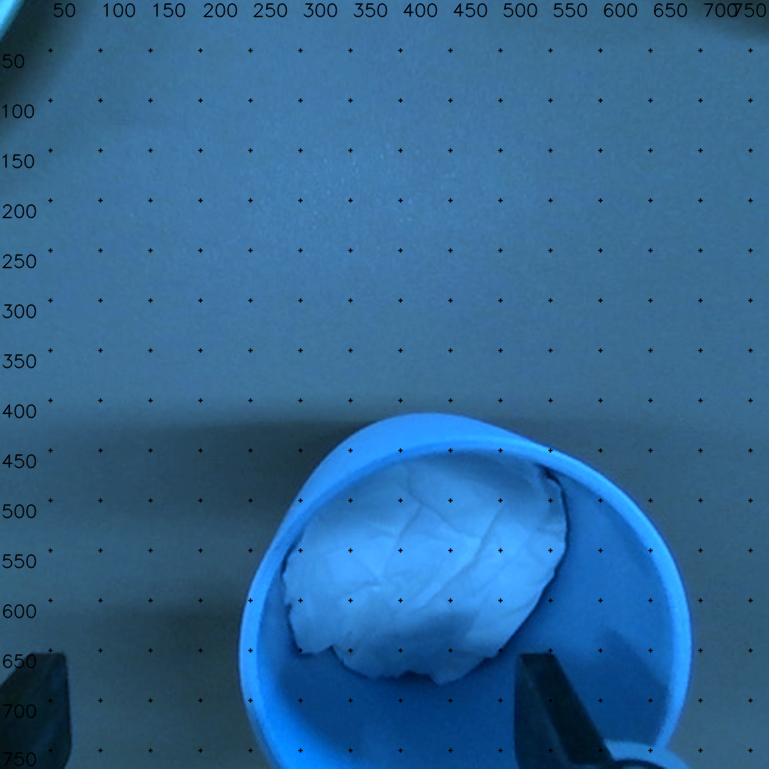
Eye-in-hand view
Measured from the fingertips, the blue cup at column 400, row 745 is 3.2 cm away.
